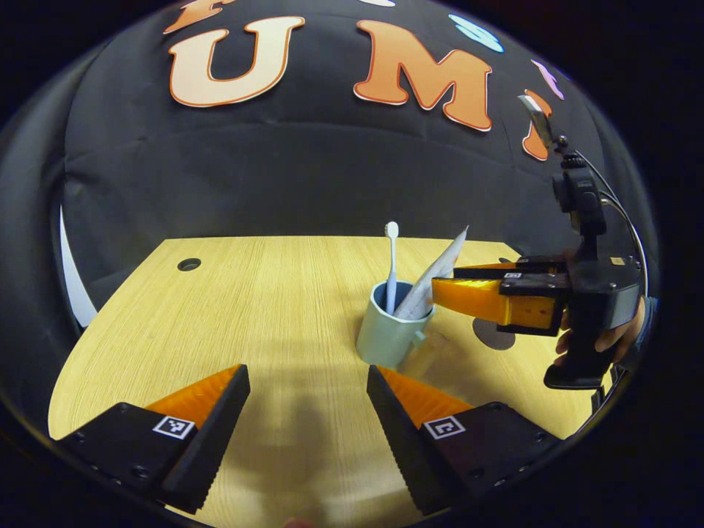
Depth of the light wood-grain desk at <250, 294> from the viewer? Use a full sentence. The camera sees the light wood-grain desk at <250, 294> at a depth of 383mm.
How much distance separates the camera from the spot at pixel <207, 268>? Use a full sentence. The camera is separated from the spot at pixel <207, 268> by 421mm.
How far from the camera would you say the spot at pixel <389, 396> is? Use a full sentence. From the lens, the spot at pixel <389, 396> is about 105mm away.
